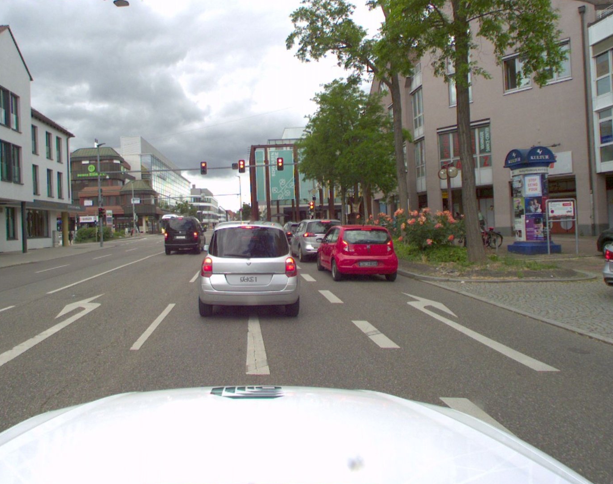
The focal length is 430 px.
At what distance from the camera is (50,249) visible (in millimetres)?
29576

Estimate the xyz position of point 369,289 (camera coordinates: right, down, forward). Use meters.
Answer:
(1.28, 1.03, 10.16)

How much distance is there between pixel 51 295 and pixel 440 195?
87.4ft

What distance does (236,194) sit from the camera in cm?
6427

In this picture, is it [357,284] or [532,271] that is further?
[532,271]

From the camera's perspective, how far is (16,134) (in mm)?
24075

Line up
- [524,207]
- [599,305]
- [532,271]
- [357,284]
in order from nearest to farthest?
[599,305] → [357,284] → [532,271] → [524,207]

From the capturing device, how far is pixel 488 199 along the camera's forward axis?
103 ft

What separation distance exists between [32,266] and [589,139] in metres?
28.5

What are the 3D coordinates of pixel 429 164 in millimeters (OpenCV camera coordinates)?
(7989, -5260, 31025)

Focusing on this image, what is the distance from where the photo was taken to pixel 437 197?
3087 cm

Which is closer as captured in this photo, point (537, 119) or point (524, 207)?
point (524, 207)

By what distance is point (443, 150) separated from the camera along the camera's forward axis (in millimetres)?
30506

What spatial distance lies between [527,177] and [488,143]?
11.2m

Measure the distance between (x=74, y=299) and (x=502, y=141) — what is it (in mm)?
26622

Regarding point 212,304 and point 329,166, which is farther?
point 329,166

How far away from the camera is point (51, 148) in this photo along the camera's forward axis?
112 feet

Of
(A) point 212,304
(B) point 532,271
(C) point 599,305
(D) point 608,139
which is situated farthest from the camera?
(D) point 608,139

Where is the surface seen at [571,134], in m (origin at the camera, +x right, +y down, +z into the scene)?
(13.97, -5.85, 25.92)

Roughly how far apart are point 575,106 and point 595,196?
4.94 meters

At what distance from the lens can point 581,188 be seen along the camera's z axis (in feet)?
84.8

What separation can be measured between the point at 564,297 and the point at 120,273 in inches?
437

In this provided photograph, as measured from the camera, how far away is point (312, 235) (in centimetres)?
1646
